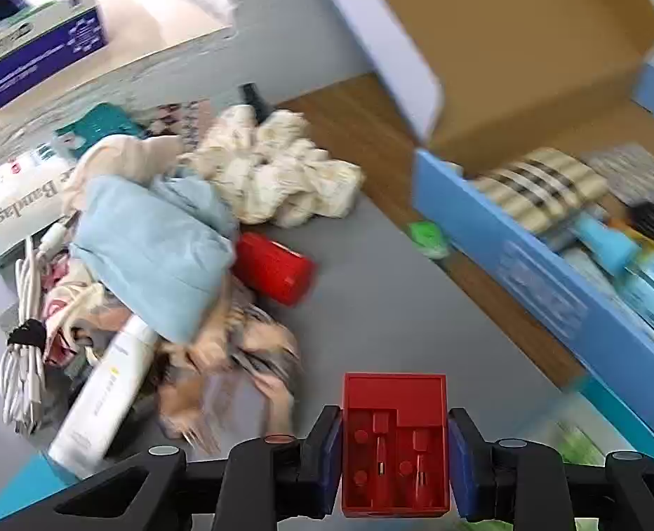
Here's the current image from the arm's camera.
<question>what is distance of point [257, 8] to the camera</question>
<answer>41.7 cm</answer>
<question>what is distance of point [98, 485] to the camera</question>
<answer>8.3 cm</answer>
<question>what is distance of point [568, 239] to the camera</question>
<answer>33.5 cm</answer>
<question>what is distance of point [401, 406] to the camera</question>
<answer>13.6 cm</answer>
